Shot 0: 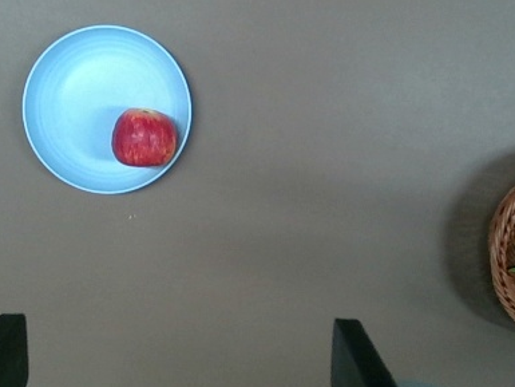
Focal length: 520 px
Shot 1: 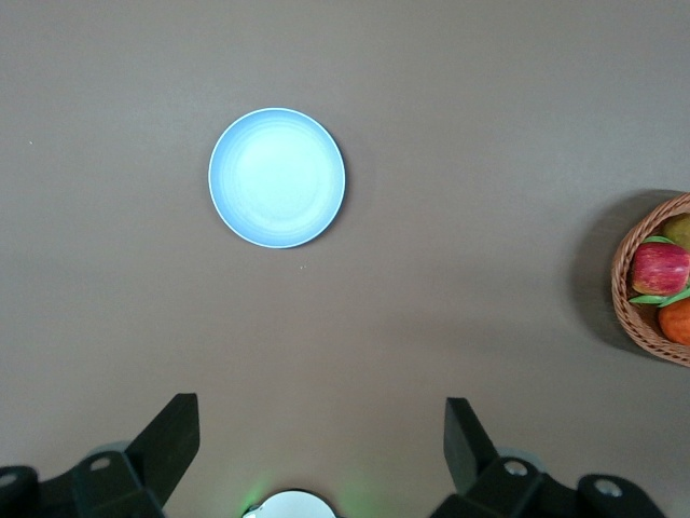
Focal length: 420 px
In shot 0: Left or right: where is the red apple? left
